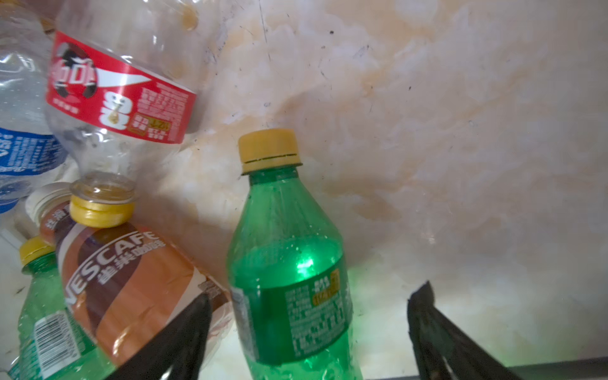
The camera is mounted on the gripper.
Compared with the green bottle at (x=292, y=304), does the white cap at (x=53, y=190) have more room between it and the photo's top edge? no
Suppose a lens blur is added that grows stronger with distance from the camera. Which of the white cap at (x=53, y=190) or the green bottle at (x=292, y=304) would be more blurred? the white cap
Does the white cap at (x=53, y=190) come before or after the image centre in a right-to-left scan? after
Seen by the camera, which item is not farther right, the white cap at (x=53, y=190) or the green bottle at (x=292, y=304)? the white cap
